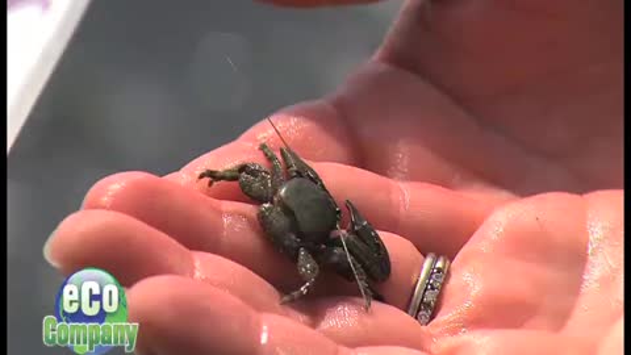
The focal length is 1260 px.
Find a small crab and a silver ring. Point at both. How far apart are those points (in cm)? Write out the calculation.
Small crab: at (309, 222), depth ~ 26.8 cm
Silver ring: at (429, 288), depth ~ 27.6 cm
Difference in the image plane ~ 3.0 cm
Depth difference = 27.6 - 26.8 = 0.8 cm
Straight-line distance = sqrt(difference in the image plane**2 + depth difference**2) = sqrt(3.0**2 + 0.8**2) = 3.1 cm
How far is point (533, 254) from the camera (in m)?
0.28
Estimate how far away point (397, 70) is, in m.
0.33
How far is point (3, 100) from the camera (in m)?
0.34
